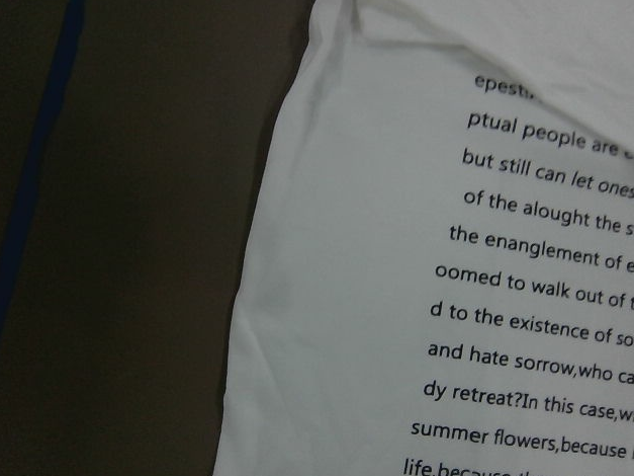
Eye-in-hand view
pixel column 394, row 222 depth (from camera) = 25.8 cm
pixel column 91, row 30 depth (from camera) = 23.6 cm
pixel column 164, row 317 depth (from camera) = 23.9 cm
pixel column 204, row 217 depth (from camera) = 24.3 cm
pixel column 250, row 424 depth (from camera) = 24.2 cm
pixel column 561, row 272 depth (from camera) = 27.4 cm
